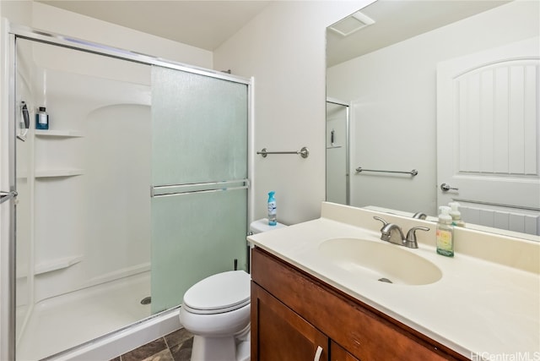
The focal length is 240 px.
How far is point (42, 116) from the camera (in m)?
1.699
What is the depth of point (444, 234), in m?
0.861
